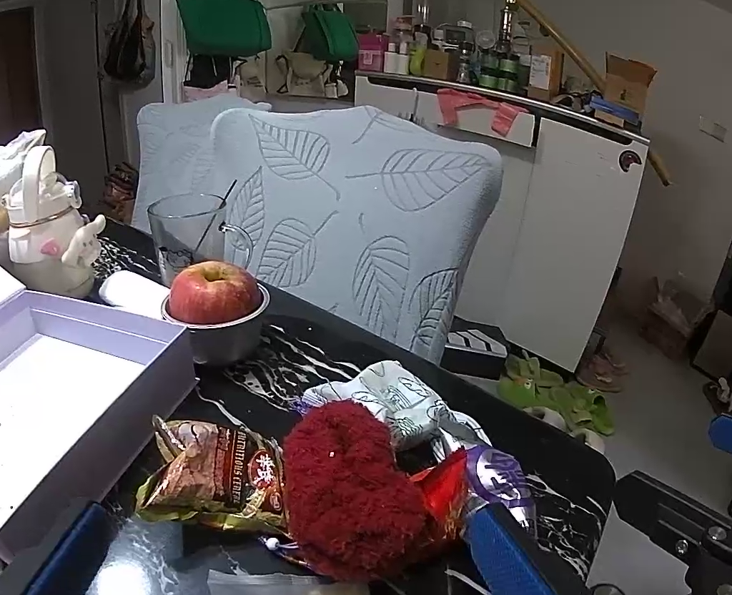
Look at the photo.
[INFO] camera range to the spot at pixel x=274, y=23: 209.0 cm
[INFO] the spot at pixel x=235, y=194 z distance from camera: 65.2 cm
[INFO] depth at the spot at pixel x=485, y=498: 24.9 cm
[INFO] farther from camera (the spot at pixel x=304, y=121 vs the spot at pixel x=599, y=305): The spot at pixel x=599, y=305
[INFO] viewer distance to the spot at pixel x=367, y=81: 170.0 cm
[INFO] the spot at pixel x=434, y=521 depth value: 22.2 cm
